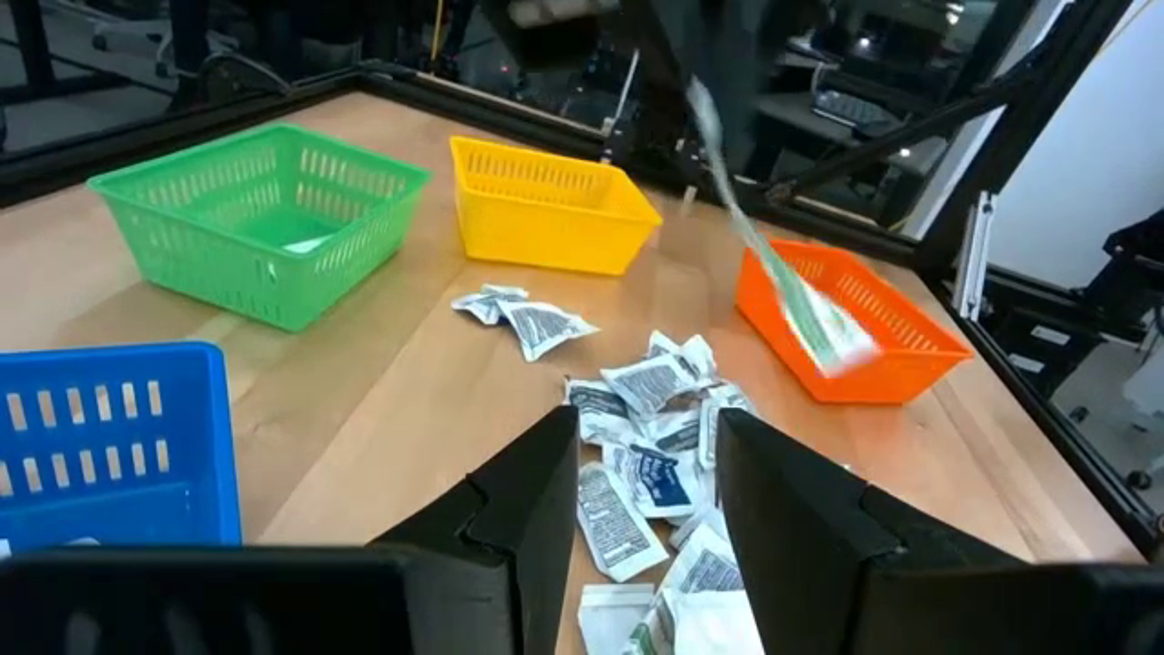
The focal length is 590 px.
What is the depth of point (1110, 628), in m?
0.034
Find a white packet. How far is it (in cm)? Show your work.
Position in the image: (628, 552)
Edges: (587, 536), (631, 508)
Span in the image = √((631 - 587)² + (536 - 508)²) = 52 px
True span ≈ 2.3 cm
Depth = focal length × true span / span in the image = 590 × 2.3 / 52 = 26.1 cm
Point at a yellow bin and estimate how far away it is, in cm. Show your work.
Position in the image: (555, 211)
Edges: (456, 196), (660, 225)
Span in the image = √((660 - 456)² + (225 - 196)²) = 206 px
True span ≈ 14.8 cm
Depth = focal length × true span / span in the image = 590 × 14.8 / 206 = 42.4 cm
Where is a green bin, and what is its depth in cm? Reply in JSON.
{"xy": [264, 215], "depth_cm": 39.2}
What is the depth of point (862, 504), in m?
0.067
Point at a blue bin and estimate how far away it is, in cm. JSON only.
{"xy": [115, 421], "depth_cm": 19.8}
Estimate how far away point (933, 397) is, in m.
0.461
